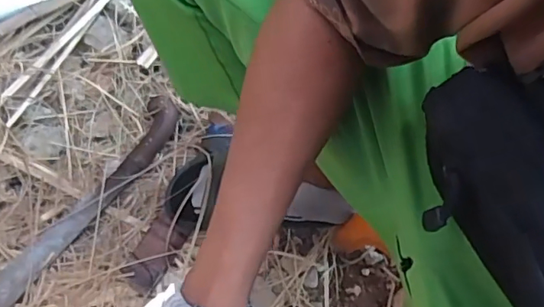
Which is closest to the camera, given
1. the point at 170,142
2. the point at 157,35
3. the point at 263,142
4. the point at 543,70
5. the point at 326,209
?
the point at 543,70

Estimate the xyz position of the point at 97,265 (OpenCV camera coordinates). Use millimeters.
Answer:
(-252, 161, 712)

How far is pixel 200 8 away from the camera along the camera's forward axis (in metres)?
0.455

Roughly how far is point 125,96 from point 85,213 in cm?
20.9

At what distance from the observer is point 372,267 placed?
0.760m

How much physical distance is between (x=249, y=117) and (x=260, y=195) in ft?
0.195

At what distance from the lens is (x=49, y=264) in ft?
2.297

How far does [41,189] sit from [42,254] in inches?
4.23

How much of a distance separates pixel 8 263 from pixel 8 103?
0.245 m

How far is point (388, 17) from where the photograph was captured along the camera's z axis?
0.319 metres

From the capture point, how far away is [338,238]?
74.5 centimetres

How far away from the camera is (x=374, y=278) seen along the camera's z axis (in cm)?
76.1

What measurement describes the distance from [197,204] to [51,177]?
23.2 cm

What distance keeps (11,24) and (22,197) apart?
0.958 feet

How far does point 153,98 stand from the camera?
820 mm

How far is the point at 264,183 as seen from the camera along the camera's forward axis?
0.365m

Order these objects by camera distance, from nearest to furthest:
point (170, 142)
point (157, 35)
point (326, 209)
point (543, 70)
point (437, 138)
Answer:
point (543, 70), point (437, 138), point (157, 35), point (326, 209), point (170, 142)

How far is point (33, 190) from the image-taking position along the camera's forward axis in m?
0.756

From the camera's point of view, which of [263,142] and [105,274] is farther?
[105,274]

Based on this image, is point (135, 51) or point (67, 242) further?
point (135, 51)

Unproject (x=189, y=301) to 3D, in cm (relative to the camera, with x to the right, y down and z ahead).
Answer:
(-6.3, 11.2, 37.7)

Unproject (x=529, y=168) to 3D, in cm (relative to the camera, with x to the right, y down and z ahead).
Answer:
(11.8, 0.7, 23.1)
